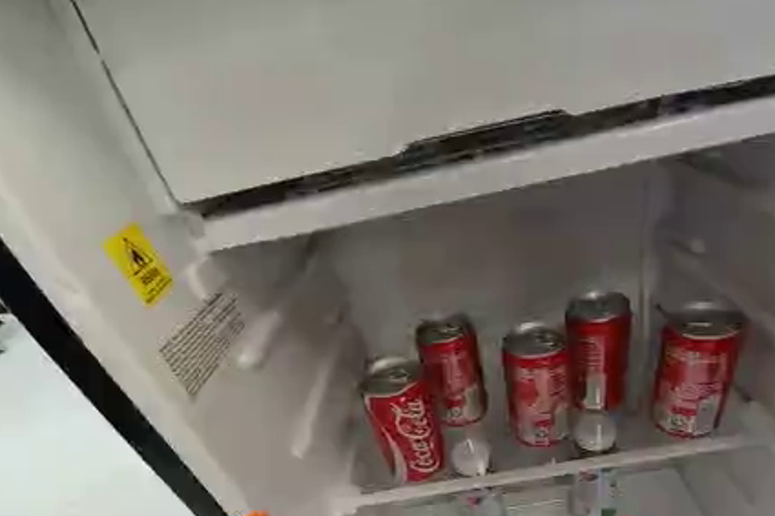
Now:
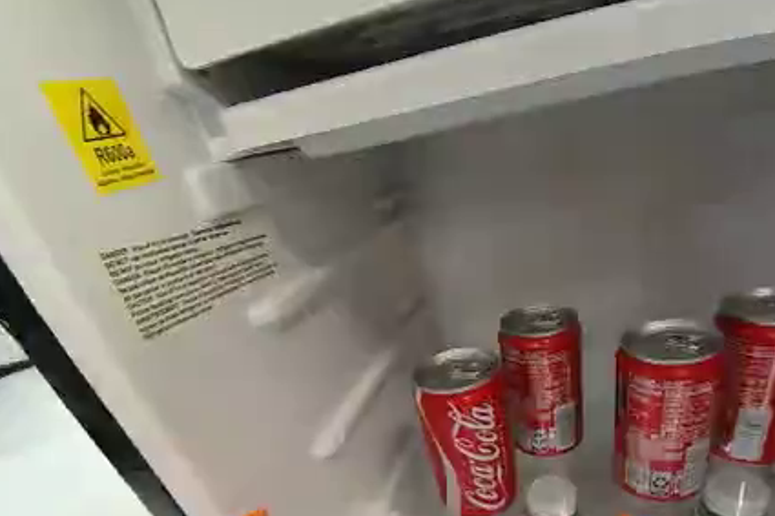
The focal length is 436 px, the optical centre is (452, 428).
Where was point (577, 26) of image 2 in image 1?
[448, 178]
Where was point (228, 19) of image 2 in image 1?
[214, 174]
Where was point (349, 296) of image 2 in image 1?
[294, 324]
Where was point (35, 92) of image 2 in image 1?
[105, 253]
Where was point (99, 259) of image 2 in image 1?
[159, 353]
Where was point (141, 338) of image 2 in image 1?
[190, 401]
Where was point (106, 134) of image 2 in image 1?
[143, 264]
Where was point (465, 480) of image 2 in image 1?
[409, 454]
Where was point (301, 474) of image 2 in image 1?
[289, 471]
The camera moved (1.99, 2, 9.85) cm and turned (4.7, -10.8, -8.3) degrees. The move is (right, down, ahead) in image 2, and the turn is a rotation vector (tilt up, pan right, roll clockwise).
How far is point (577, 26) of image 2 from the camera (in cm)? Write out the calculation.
Match in image 1: (448, 178)
Lens distortion: too large to triangulate
Estimated depth ≈ 13.9 cm
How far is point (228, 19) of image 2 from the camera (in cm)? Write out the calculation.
Match in image 1: (214, 174)
Lens distortion: too large to triangulate
Estimated depth ≈ 14.8 cm
